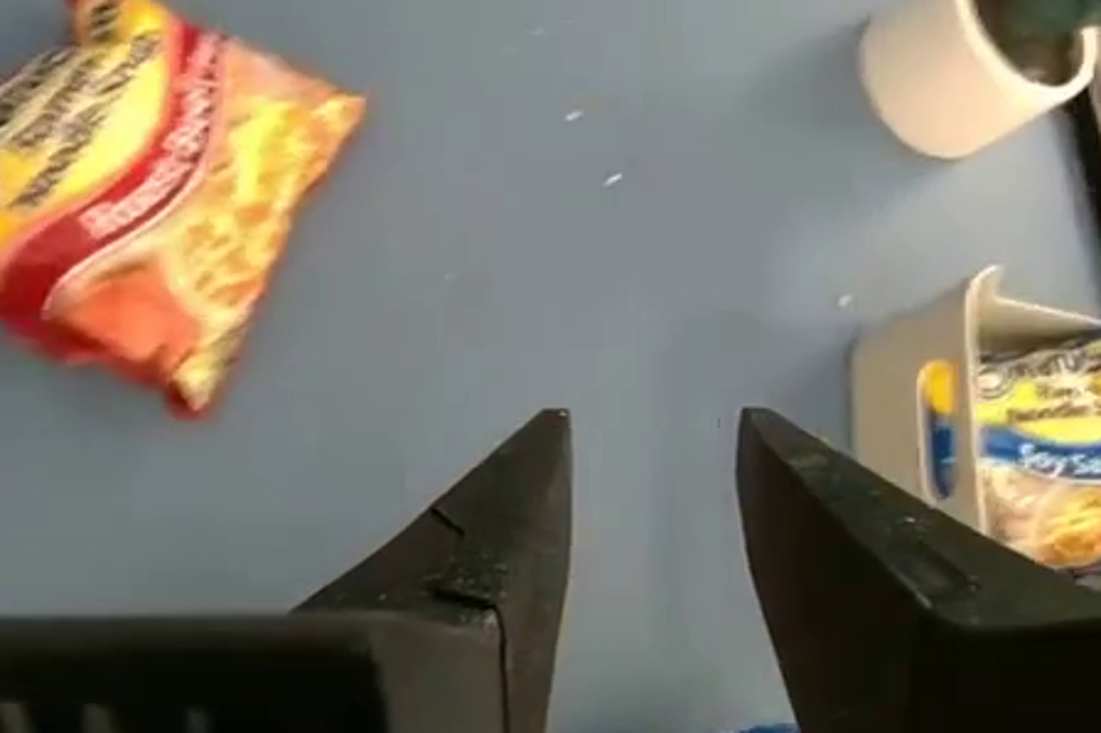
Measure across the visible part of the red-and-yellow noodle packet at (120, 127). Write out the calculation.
Real span ≈ 11.2 cm
Edge pixels: (20, 331), (175, 16)
Apparent span = √((175 − 20)² + (331 − 16)²) = 351 px
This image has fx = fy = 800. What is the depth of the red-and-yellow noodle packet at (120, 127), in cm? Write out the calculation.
Distance = focal length × real span / apparent span = 800 × 11.2 / 351 = 25.5 cm
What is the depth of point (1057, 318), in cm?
38.5
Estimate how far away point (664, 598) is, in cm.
33.4
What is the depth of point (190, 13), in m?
0.314
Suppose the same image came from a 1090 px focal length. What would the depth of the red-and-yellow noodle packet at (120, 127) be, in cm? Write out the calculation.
Distance = focal length × real span / apparent span = 1090 × 11.2 / 351 = 34.8 cm
